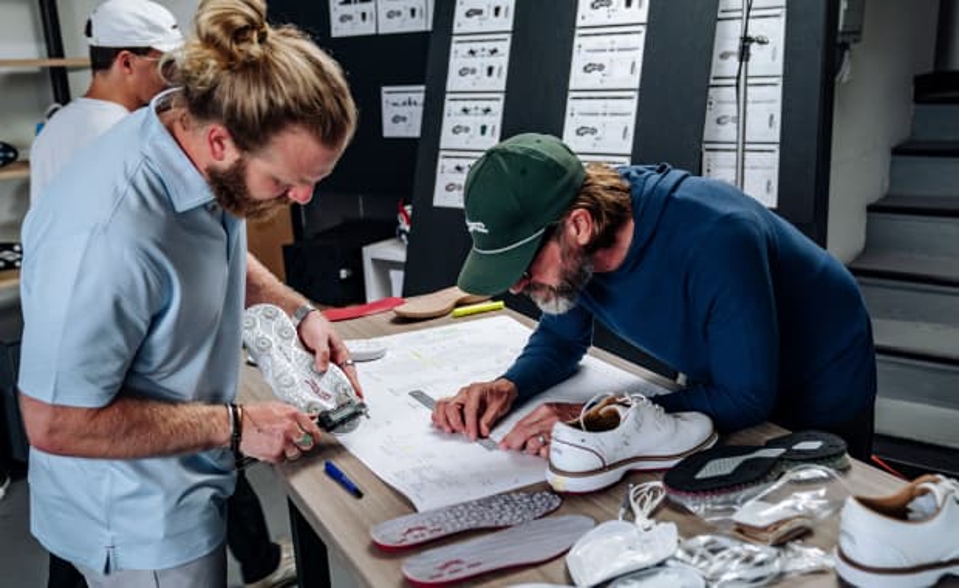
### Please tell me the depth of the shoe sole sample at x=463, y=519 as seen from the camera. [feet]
5.6 ft

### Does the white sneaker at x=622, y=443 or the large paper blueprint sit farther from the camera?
the large paper blueprint

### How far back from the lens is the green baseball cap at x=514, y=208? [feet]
6.1 ft

